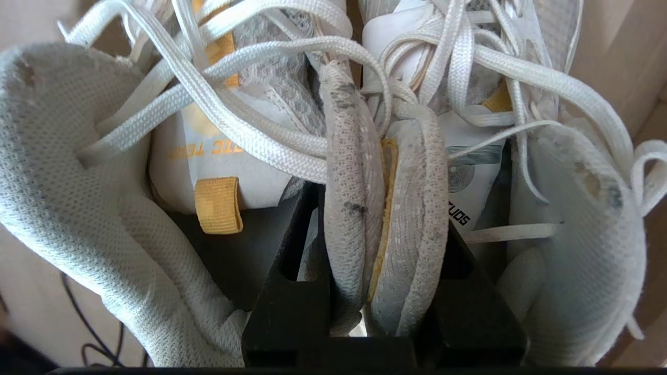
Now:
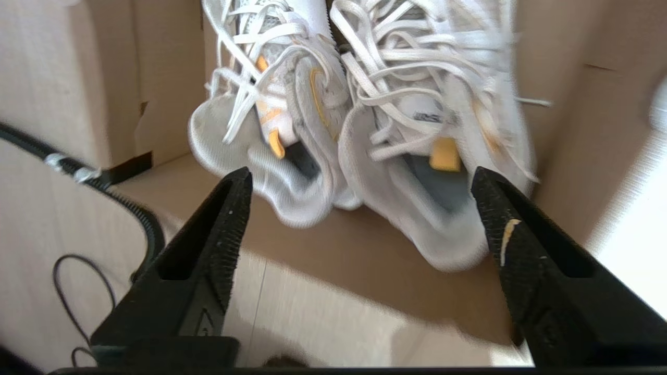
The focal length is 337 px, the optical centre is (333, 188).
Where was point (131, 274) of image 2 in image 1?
hidden
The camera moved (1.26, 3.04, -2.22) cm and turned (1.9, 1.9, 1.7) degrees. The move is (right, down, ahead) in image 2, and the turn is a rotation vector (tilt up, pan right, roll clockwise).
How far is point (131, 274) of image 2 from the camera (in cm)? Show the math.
Match in image 1: hidden, so can't triangulate
Depth ~ 53.6 cm
